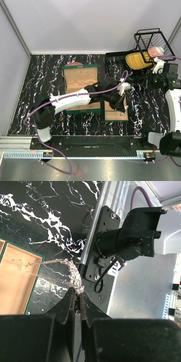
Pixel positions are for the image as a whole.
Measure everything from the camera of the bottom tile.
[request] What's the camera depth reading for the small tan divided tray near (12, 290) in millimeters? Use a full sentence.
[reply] The estimated depth of the small tan divided tray near (12, 290) from the camera is 244 mm.
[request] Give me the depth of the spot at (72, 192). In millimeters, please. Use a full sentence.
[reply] Seen from the camera, the spot at (72, 192) lies at a depth of 327 mm.
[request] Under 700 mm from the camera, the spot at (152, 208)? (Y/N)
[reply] Y
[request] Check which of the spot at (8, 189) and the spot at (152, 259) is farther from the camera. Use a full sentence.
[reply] When the spot at (8, 189) and the spot at (152, 259) are compared by camera distance, the farther is the spot at (152, 259).
